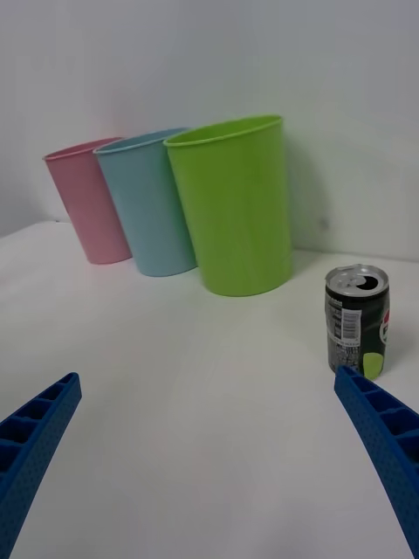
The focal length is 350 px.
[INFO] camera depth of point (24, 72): 80 cm
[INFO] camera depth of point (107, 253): 70 cm
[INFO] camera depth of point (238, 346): 41 cm
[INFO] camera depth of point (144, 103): 64 cm
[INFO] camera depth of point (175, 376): 39 cm
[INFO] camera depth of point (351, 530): 23 cm
